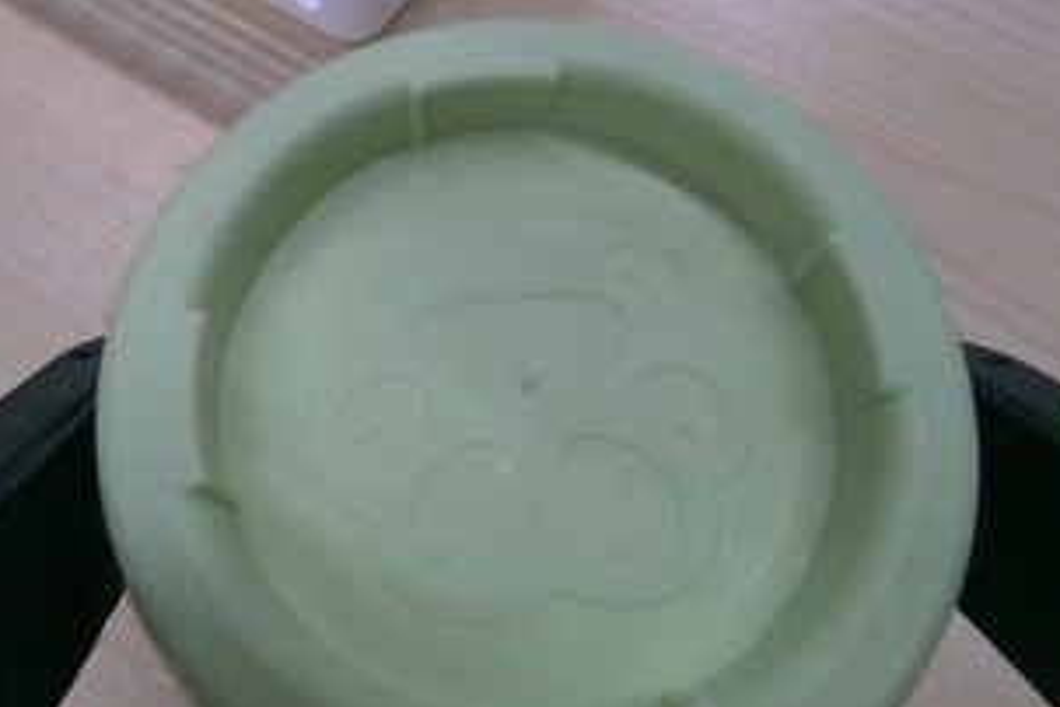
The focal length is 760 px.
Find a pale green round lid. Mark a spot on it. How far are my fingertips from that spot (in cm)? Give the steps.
Where the fingertips would meet: at (510, 348), depth: about 11.2 cm
Pale green round lid: at (536, 435), depth: about 7.1 cm
Forward = object depth - fingertip depth = 7.1 - 11.2 = -4.1 cm
Right of the fingertips: about -0.1 cm
Down from the fingertips: about 0.6 cm
Straight-line distance = sqrt(forward^2 + right^2 + down^2) = sqrt((-4.1)^2 + (-0.1)^2 + 0.6^2) = 4.1 cm
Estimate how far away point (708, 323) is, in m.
0.075
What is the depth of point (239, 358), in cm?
7.3
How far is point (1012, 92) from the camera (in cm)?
17.3
